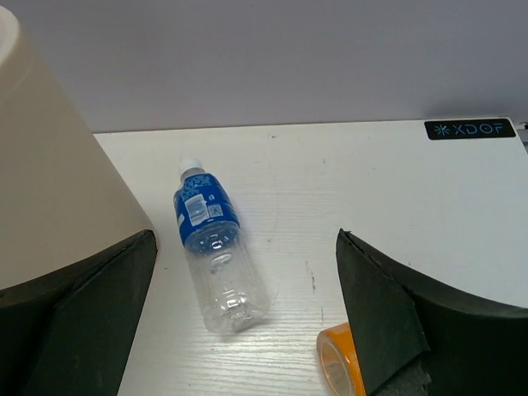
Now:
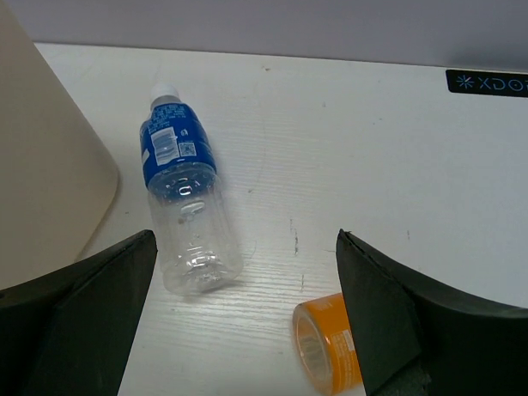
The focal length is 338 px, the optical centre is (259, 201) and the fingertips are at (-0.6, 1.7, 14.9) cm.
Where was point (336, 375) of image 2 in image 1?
[358, 390]
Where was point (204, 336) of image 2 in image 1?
[241, 371]
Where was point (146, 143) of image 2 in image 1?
[180, 209]
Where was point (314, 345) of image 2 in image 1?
[338, 369]
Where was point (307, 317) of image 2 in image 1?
[329, 342]
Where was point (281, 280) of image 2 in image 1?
[303, 315]
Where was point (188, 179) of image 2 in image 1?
[218, 235]
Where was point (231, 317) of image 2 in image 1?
[263, 352]
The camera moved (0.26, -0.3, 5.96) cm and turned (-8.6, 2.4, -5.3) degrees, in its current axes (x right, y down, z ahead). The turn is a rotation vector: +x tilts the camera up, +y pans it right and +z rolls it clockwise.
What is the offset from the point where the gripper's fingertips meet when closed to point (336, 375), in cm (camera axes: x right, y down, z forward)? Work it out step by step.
In image 1: (358, 390)
Lens distortion: small
With the camera's turn undone = (358, 390) rotated by (8.6, -2.4, 5.3) degrees = (322, 334)
Parallax in y = 334 − 375 = -41 px
Pixels from centre = 334 − 201 = 133 px
Depth = (focal length × move down − pixels from centre × move ahead) ÷ parallax = (338 × (-0.3) − 133 × 5.96) ÷ (-41) = (-101.4 − 792.68) ÷ (-41) = -894.08 ÷ (-41) = 21.8 cm
Right of the camera ≈ 5.1 cm
Down from the camera ≈ 11.4 cm
From the fingertips = (right, down, depth) − fingertips = (5.1, 11.4, 21.8) − (-0.6, 1.7, 14.9) = (5.7, 9.7, 6.9) cm
If I closed now, would that point be between the fingertips? no
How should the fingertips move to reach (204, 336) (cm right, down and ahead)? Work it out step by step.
In image 1: (241, 371)
Lens distortion: small
With the camera's turn undone = (241, 371) rotated by (8.6, -2.4, 5.3) degrees = (216, 309)
Parallax in y = 309 − 336 = -27 px
Pixels from centre = 309 − 201 = 108 px
Depth = (focal length × move down − pixels from centre × move ahead) ÷ parallax = (338 × (-0.3) − 108 × 5.96) ÷ (-27) = (-101.4 − 643.68) ÷ (-27) = -745.08 ÷ (-27) = 27.6 cm
Right of the camera = (x − centre x) × depth ÷ focal length = (204 − 259) × 27.6 ÷ 338 = -4.5 cm
Down from the camera = (y − centre y) × depth ÷ focal length = (336 − 201) × 27.6 ÷ 338 = 11.0 cm
From the fingertips = (right, down, depth) − fingertips = (-4.5, 11.0, 27.6) − (-0.6, 1.7, 14.9) = (-3.9, 9.3, 12.7) cm
If I closed now, would that point be between the fingertips? no
